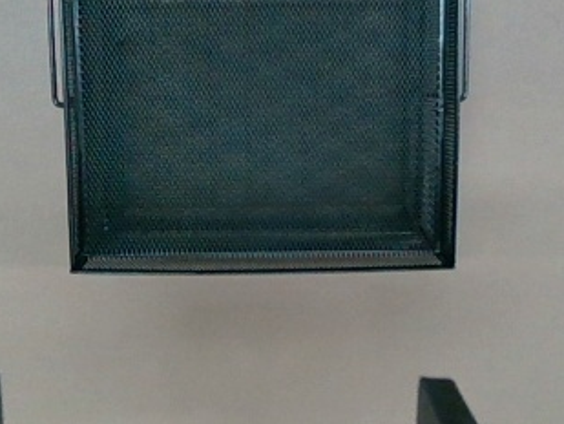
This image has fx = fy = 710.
the spot at pixel (444, 390) z distance from camera: 14.8 centimeters
the spot at pixel (258, 190) depth estimate: 59.8 centimeters
line length the spot at pixel (258, 190) to the spot at pixel (300, 286): 9.0 centimeters
depth reading for the spot at pixel (199, 287): 61.4 centimeters
the spot at pixel (196, 163) depth: 59.1 centimeters
the spot at pixel (163, 295) camera distance: 61.4 centimeters
true distance the spot at pixel (163, 295) to the spot at pixel (444, 390): 48.7 centimeters
the spot at pixel (342, 0) depth: 56.6 centimeters
